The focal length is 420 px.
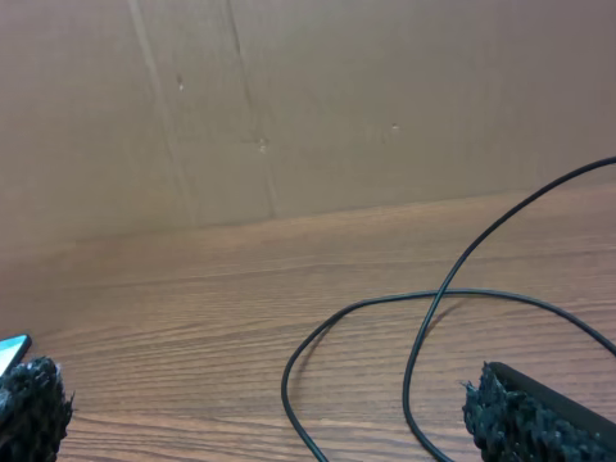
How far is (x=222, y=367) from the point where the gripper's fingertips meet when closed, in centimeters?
30.2

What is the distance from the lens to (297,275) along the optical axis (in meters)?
0.495

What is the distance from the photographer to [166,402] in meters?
0.348

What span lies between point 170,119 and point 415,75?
353mm

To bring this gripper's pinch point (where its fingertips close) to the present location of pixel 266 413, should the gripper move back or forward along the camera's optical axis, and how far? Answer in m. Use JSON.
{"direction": "forward", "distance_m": 0.227}

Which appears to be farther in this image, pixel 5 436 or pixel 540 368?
pixel 540 368

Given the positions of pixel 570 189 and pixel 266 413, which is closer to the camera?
pixel 266 413

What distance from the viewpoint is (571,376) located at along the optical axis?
310mm

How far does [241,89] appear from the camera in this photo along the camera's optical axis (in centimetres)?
58.0

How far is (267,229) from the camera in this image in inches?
24.70

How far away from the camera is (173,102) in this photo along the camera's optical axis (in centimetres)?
60.0

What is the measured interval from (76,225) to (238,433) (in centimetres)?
56.6

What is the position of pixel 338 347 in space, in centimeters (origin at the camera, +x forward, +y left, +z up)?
(37.5, -2.6, -10.4)

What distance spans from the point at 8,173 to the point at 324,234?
0.566m

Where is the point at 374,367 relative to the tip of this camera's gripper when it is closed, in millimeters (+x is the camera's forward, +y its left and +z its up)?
(252, -61, -78)

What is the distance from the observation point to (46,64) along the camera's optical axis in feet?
1.955

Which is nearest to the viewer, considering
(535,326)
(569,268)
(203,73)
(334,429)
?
(334,429)

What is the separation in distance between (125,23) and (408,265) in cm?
49.9

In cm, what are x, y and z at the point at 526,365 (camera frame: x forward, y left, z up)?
(32.5, -16.4, -10.1)

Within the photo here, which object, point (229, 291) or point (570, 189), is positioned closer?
point (229, 291)

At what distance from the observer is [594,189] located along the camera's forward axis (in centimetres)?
55.5

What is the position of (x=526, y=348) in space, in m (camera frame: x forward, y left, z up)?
(0.340, -0.172, -0.093)

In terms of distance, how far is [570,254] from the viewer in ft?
1.440

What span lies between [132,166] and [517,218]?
55.9 cm

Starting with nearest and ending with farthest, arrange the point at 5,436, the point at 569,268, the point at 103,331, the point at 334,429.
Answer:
the point at 5,436 < the point at 334,429 < the point at 569,268 < the point at 103,331

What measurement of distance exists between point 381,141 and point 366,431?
398 millimetres

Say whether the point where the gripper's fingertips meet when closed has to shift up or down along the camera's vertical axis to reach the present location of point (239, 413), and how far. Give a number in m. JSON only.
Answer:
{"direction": "down", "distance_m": 0.110}
